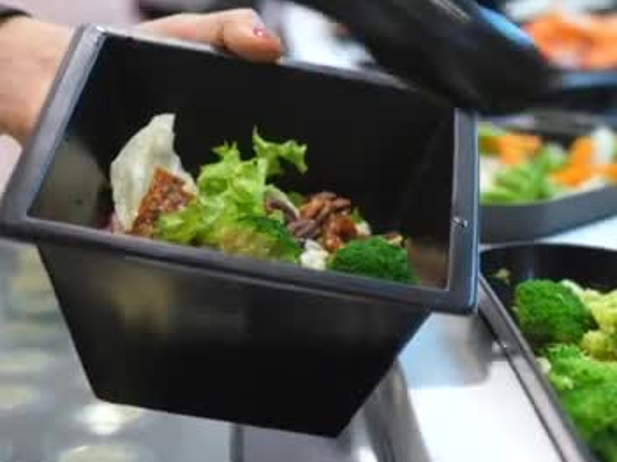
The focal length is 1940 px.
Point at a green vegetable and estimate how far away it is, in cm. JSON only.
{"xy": [230, 191], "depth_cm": 95.9}
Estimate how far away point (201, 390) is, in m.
0.90
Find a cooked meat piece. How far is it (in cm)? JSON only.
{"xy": [159, 201], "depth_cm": 95.5}
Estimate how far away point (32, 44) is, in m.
1.01
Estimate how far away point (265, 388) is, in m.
0.90
